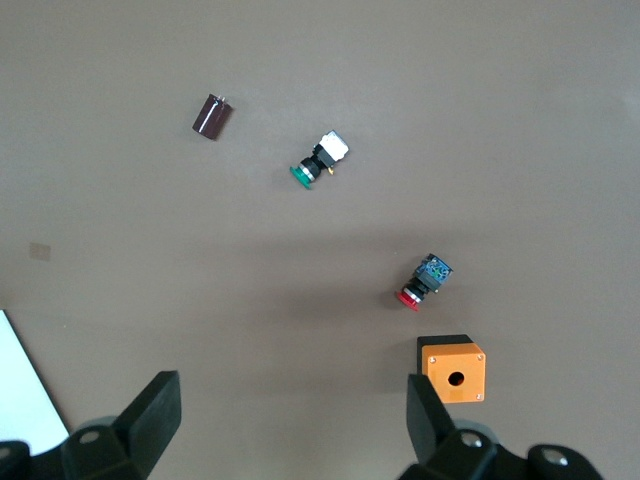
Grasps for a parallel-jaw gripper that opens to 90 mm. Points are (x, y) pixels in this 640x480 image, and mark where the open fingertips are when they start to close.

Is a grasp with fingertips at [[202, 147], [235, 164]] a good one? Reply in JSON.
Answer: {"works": false, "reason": "misses"}

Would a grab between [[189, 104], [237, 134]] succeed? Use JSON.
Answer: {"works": true}

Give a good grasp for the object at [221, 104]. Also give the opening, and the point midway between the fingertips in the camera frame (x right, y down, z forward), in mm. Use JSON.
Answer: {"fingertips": [[198, 108], [230, 127]], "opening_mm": 49, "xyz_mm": [-144, -164, 513]}

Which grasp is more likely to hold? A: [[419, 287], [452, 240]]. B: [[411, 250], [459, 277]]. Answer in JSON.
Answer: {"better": "B", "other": "finger_hits_object"}

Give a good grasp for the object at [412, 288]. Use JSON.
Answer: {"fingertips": [[406, 268], [439, 292]]}

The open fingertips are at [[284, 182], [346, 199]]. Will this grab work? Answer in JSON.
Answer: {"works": false, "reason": "slips"}

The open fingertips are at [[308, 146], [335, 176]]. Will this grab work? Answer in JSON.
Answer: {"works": true}

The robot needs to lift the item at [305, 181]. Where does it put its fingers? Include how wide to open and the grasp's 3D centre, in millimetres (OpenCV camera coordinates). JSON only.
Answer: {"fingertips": [[305, 145], [336, 178]], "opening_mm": 61, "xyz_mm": [-2, -107, 522]}

